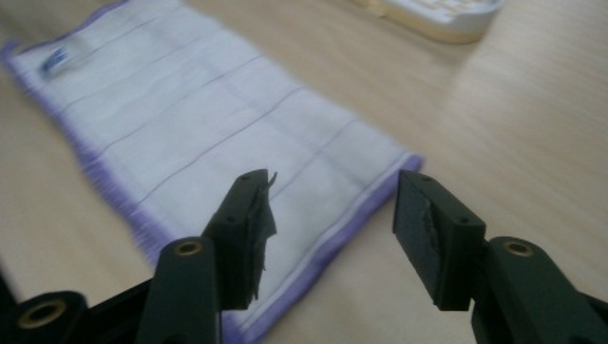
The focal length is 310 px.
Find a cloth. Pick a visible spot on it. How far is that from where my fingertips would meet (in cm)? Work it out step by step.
Where the fingertips would meet: at (328, 190), depth ~ 11.2 cm
Cloth: at (179, 112), depth ~ 20.4 cm
Forward = object depth - fingertip depth = 20.4 - 11.2 = 9.2 cm
Right of the fingertips ~ -9.0 cm
Down from the fingertips ~ -4.5 cm
Total distance = sqrt(forward**2 + right**2 + down**2) = sqrt(9.2**2 + (-9.0)**2 + (-4.5)**2) = 13.6 cm
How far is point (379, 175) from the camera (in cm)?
18.0
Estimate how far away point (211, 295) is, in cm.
5.2
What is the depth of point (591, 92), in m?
0.22
